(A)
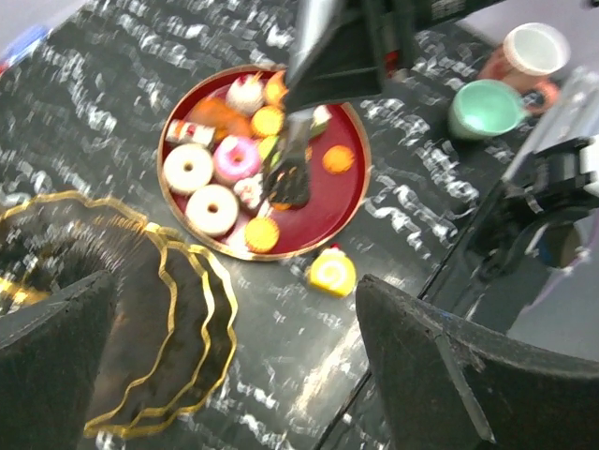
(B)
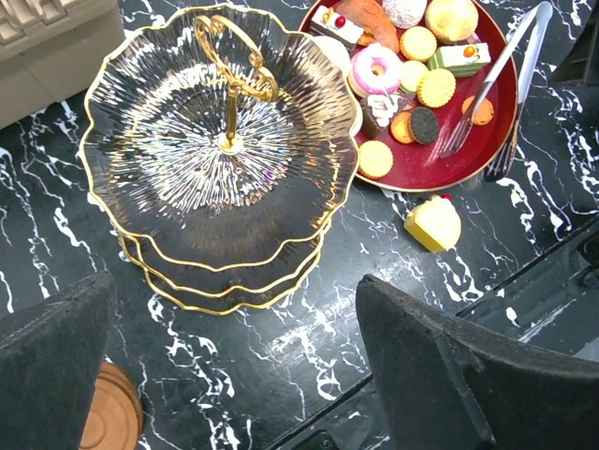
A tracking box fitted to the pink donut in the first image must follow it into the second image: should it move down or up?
up
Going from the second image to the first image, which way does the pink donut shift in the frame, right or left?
left
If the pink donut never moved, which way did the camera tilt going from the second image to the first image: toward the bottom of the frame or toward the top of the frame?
toward the top of the frame
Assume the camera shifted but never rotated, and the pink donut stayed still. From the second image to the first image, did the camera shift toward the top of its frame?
yes
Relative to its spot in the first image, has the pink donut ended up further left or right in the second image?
right
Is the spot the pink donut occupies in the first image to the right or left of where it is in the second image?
left
